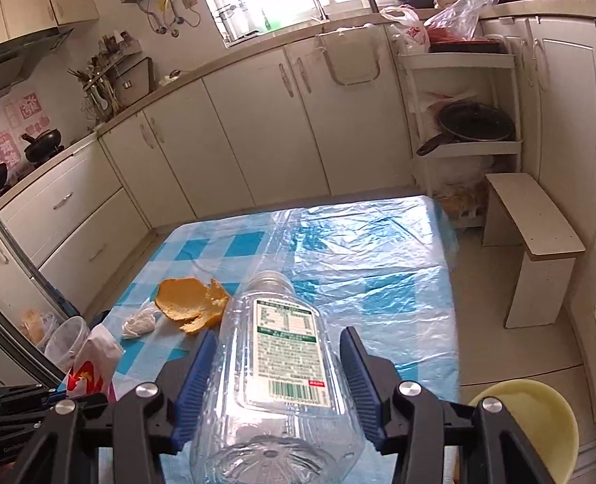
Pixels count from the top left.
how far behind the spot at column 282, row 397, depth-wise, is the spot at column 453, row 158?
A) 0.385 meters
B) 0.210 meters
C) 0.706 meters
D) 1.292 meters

C)

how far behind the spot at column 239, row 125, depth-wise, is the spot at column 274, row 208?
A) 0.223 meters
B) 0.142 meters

A)

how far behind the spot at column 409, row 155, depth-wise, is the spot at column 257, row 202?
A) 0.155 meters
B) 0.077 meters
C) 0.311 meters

C)

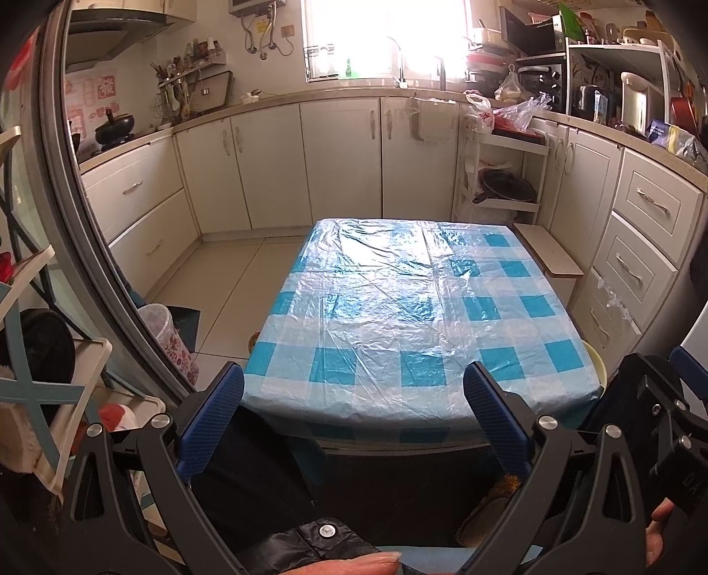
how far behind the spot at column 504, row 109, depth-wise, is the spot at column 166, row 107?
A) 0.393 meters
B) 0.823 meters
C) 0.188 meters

A)

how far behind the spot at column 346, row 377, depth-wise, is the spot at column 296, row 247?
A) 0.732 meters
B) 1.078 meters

B)

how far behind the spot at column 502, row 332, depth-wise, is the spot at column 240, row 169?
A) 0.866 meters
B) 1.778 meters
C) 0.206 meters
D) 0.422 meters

A)

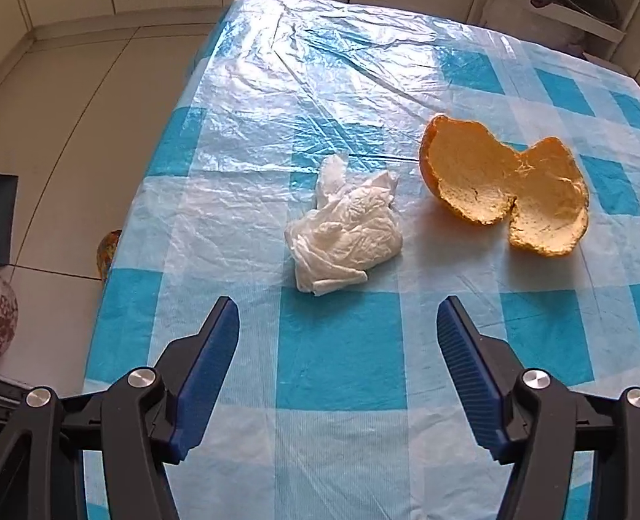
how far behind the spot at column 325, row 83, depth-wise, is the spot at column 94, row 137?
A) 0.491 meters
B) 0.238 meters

A)

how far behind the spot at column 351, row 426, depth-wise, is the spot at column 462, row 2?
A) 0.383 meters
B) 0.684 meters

B)

